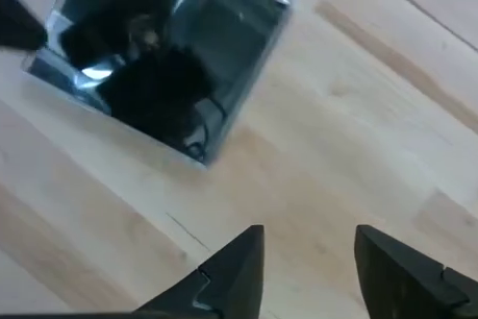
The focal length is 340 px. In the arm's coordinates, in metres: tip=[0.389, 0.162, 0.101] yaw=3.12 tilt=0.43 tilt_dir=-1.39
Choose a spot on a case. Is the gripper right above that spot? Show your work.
Case: at (162, 63)
Where the gripper would land: (317, 223)
Offset right in the image ≈ -0.102 m
Offset up in the image ≈ 0.107 m
Image right, in the arm's axes = (cos(yaw), sin(yaw)) = (cos(3.12), sin(3.12)) = (-1.000, 0.022)
Image up, in the arm's axes = (-sin(yaw), cos(yaw)) = (-0.022, -1.000)
Move = offset right × image right + offset up × image up = -0.102 × (-1.000, 0.022) + 0.107 × (-0.022, -1.000) = (0.100, -0.109) m
Goal = tip + move = (0.389, 0.162) + (0.100, -0.109) = (0.489, 0.053) m
Length of the move = √(0.100² + (-0.109)²) = 0.148 m
Lined up (within 0.02 m)? 0.148 ≥ 0.02, so no
